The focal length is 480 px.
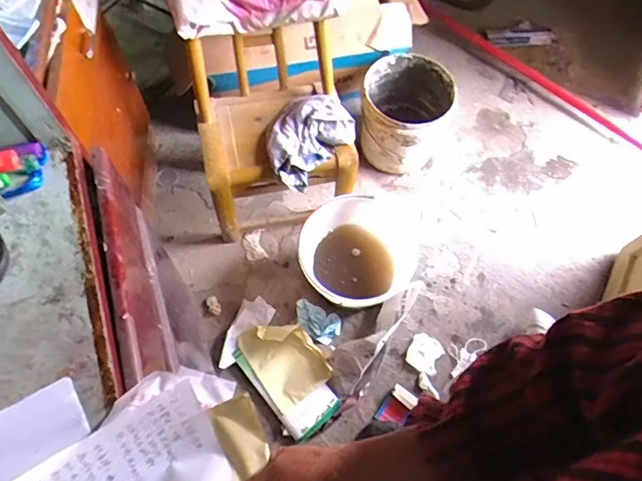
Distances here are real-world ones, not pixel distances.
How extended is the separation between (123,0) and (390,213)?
4.068 ft

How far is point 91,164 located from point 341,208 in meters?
0.687

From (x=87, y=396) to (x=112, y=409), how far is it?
0.113 ft

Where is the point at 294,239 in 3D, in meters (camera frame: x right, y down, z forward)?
(-0.076, -0.003, 1.379)

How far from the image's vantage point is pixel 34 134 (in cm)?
58.6

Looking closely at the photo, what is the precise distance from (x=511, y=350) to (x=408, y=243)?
94.3cm

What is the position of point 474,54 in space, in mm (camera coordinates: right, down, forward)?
(504, -613, 1582)

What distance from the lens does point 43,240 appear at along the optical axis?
563 mm

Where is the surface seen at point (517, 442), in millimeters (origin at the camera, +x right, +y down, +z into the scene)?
(143, 147, 349)

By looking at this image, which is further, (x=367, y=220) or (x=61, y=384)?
(x=367, y=220)

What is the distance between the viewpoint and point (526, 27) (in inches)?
60.94

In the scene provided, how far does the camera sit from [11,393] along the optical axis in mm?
491

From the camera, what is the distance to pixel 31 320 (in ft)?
1.716

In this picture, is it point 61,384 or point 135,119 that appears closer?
point 61,384

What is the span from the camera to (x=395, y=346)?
124.8cm

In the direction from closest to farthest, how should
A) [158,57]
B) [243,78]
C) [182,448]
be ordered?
[182,448] → [243,78] → [158,57]

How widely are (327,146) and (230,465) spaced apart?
819 mm

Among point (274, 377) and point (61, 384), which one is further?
point (274, 377)

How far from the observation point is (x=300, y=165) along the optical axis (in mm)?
1104

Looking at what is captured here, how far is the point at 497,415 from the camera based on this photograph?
36.1 centimetres

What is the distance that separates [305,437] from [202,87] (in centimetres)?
85.2

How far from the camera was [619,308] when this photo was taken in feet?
1.083

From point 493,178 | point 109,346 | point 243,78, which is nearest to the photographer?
point 109,346
